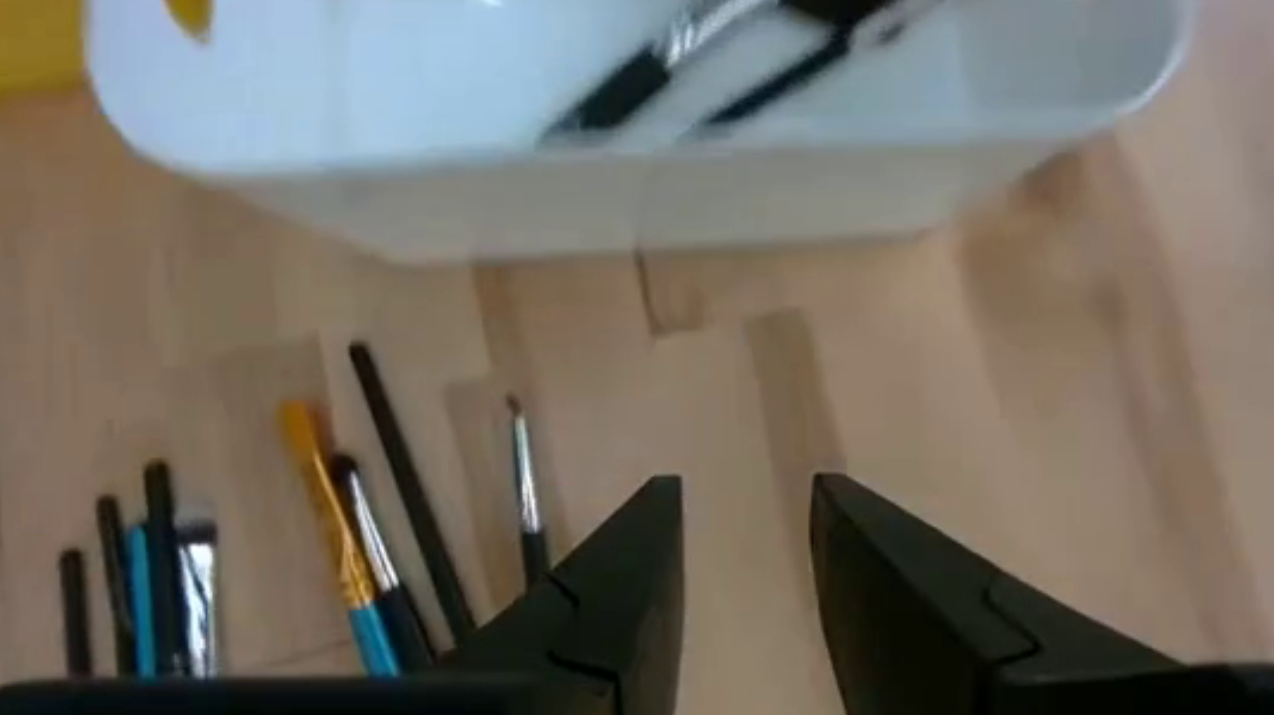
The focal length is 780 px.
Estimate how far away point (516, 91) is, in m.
0.213
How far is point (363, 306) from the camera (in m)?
0.209
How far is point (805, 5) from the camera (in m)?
0.214
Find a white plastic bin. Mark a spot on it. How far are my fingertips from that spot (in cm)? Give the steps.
Where the fingertips would meet: at (765, 525), depth ~ 10.9 cm
White plastic bin: at (363, 101), depth ~ 21.2 cm
Forward = object depth - fingertip depth = 21.2 - 10.9 = 10.3 cm
Right of the fingertips ~ -10.0 cm
Down from the fingertips ~ -9.8 cm
Distance = sqrt(forward**2 + right**2 + down**2) = sqrt(10.3**2 + (-10.0)**2 + (-9.8)**2) = 17.4 cm
